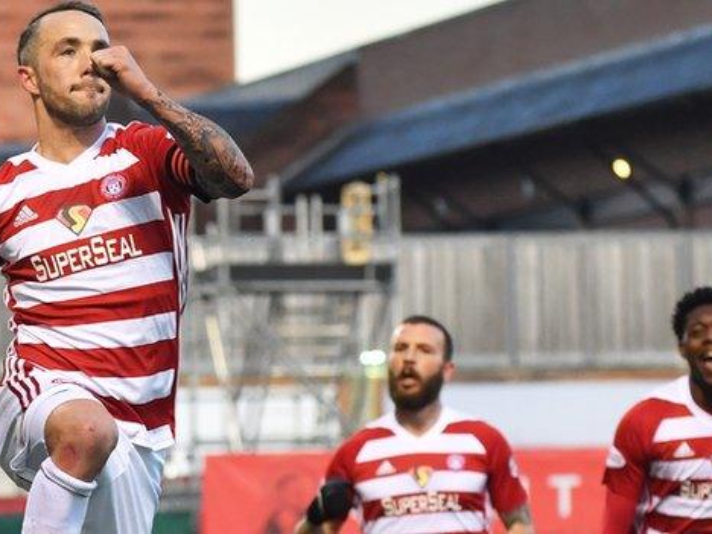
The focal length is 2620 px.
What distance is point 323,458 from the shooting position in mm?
18046

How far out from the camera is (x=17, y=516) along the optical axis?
19367mm

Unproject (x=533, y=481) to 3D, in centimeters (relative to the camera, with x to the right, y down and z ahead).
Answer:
(119, 144, 1754)

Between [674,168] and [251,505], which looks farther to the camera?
[674,168]

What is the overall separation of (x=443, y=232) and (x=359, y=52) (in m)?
4.77

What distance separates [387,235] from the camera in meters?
30.9

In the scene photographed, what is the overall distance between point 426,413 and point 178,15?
42251 mm

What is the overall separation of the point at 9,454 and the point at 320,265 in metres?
22.1

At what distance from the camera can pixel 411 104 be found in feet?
144

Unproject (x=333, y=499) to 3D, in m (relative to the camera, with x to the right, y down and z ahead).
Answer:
(-0.09, 1.00, 11.24)

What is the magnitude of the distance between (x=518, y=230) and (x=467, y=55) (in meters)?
3.08

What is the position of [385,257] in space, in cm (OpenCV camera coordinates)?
(35, -11, 3082)

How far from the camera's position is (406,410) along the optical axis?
11.8m

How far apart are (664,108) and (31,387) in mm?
27768

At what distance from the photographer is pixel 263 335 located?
3027 cm

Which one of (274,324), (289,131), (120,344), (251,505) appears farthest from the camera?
(289,131)

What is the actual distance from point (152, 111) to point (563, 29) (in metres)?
33.0

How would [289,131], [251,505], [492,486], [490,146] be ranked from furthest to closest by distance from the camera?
[289,131]
[490,146]
[251,505]
[492,486]

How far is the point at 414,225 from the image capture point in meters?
42.8

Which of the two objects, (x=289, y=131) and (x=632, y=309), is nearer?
(x=632, y=309)

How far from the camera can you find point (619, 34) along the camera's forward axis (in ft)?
125

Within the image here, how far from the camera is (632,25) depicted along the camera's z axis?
37.8m

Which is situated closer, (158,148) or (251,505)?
(158,148)
